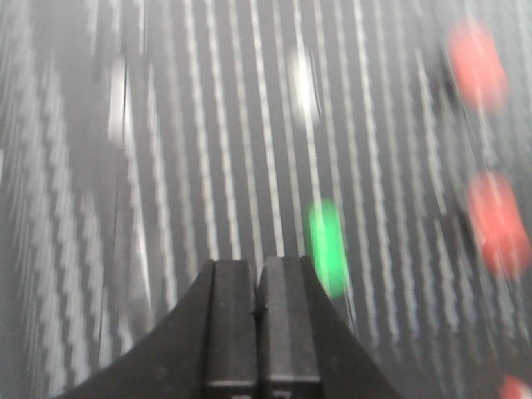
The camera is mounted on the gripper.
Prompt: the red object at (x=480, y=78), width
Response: The width of the red object at (x=480, y=78) is 3.9 cm.

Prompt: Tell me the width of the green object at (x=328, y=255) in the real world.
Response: The green object at (x=328, y=255) is approximately 2.5 cm in width.

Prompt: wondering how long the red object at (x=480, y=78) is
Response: Judging from the image, the red object at (x=480, y=78) is about 7.4 cm long.

